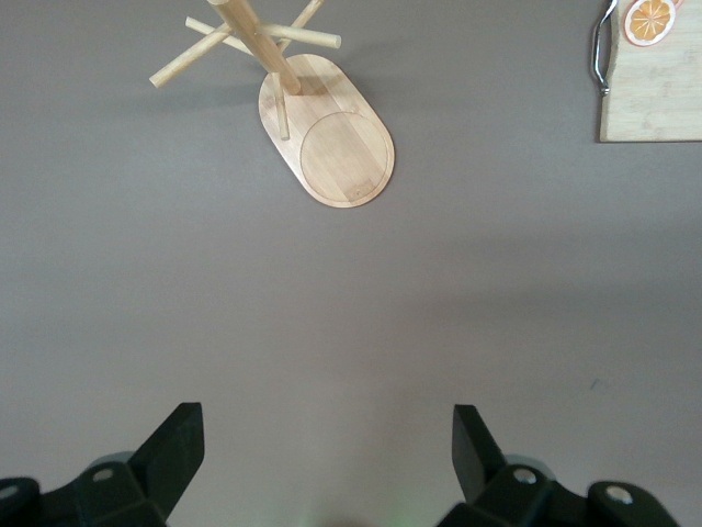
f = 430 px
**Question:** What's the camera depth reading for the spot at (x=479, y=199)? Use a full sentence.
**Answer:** Looking through the camera, the spot at (x=479, y=199) is about 59.2 cm away.

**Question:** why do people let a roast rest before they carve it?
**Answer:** resting helps the meat hold onto its juices when it's cut.

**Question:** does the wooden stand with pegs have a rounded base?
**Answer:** yes, its base is rounded at the ends.

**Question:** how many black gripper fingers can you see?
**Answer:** two of them

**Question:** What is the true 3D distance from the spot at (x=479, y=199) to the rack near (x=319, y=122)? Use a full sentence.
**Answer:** The vector from the spot at (x=479, y=199) to the rack near (x=319, y=122) has a length of 24.4 cm.

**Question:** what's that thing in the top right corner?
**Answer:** it's a light wooden board with a metal handle and an orange slice on it.

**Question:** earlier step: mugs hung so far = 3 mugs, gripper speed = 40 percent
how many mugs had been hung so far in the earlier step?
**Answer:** 3 mugs

